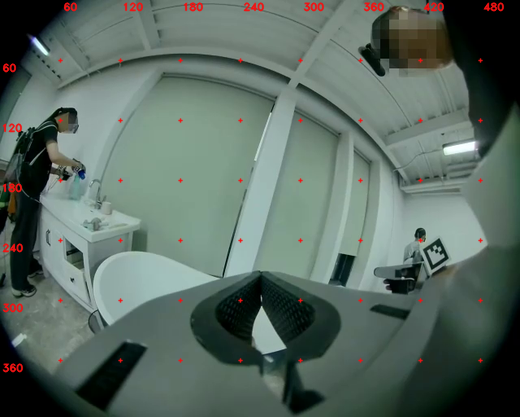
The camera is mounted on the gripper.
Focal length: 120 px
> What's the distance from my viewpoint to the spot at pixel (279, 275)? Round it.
0.1m or so.
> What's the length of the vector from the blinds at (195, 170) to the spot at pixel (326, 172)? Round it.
1.6m
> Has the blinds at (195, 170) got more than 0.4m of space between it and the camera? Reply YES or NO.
YES
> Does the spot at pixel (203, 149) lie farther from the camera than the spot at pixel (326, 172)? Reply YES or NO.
NO
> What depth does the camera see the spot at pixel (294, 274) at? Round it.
The spot at pixel (294, 274) sits about 1.4m away.
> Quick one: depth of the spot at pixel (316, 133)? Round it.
It's 1.5m away.
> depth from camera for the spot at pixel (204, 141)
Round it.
Roughly 1.1m from the viewpoint.
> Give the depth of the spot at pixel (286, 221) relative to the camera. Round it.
1.3m.
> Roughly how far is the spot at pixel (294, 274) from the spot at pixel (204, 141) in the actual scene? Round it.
1.8m
